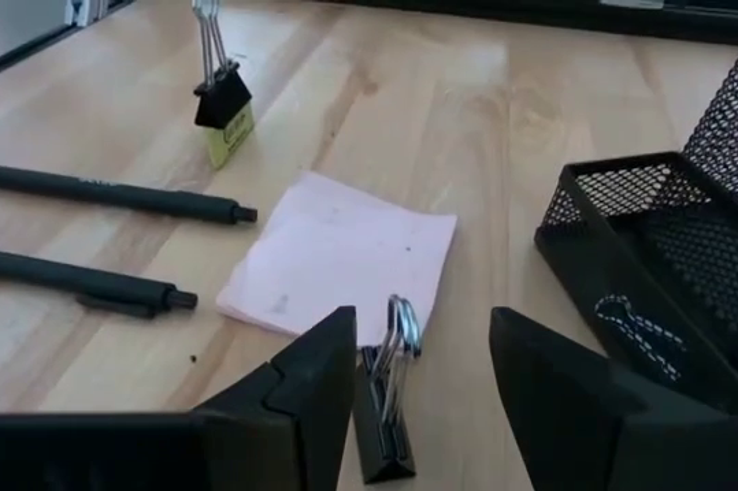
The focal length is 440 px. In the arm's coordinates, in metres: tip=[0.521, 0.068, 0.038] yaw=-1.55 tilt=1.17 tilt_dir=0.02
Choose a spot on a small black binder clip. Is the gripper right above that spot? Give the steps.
Small black binder clip: at (385, 402)
Going straight down, the gripper lands at: (411, 405)
Offset right in the picture ≈ -0.008 m
Offset up in the picture ≈ -0.007 m
Picture right, in the arm's axes = (cos(yaw), sin(yaw)) = (cos(-1.55), sin(-1.55)) = (0.021, -1.000)
Picture up, in the arm's axes = (-sin(yaw), cos(yaw)) = (1.000, 0.021)
Move = offset right * picture right + offset up * picture up = -0.008 * (0.021, -1.000) + (-0.007) * (1.000, 0.021) = (-0.007, 0.008) m
Goal = tip + move = (0.521, 0.068) + (-0.007, 0.008) = (0.514, 0.076) m
Length of the move = sqrt((-0.007)^2 + 0.008^2) = 0.011 m
Lined up (within 0.02 m)? 0.011 < 0.02, so yes
